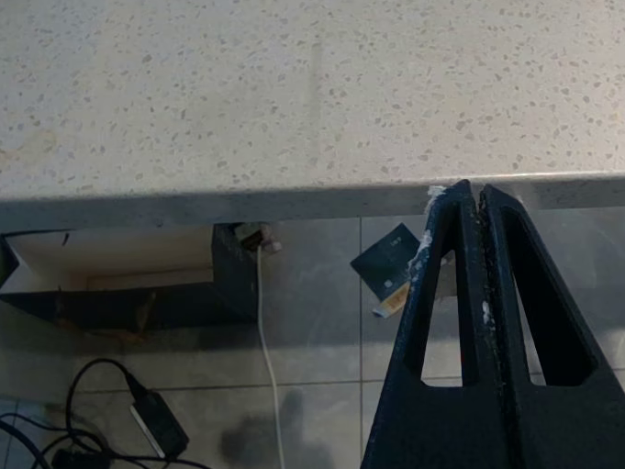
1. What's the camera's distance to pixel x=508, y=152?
266 millimetres
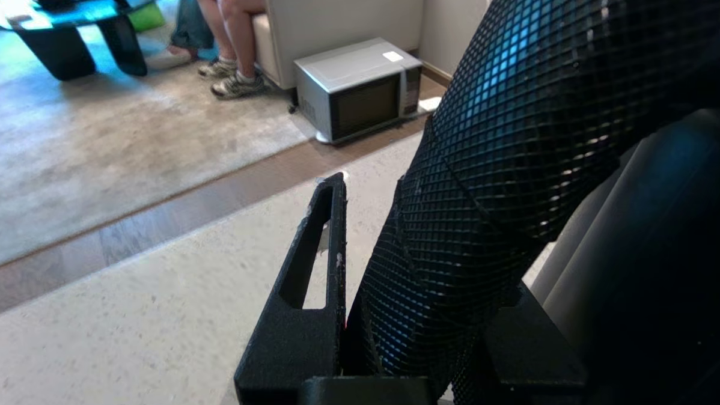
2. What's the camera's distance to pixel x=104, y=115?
1922 millimetres
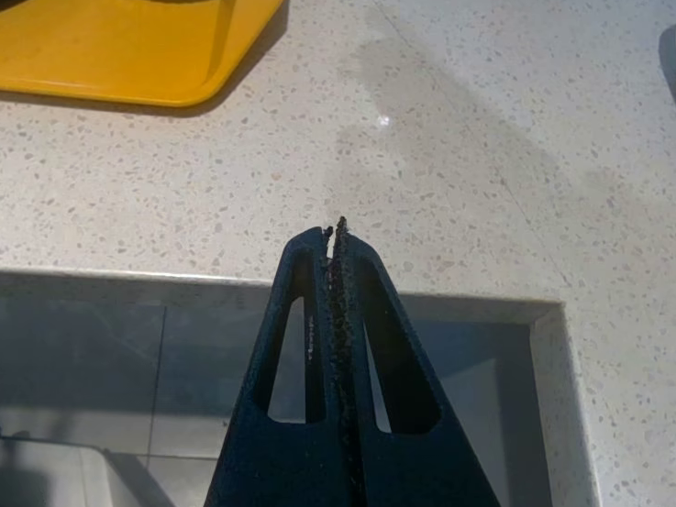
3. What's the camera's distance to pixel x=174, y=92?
322 millimetres
